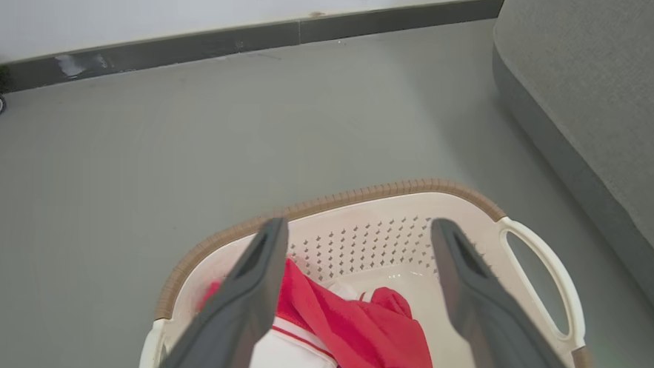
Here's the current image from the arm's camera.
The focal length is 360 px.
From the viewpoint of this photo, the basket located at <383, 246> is 398 millimetres away.
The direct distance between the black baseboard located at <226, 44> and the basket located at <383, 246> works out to 473 millimetres.
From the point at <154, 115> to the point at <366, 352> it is 478 millimetres.
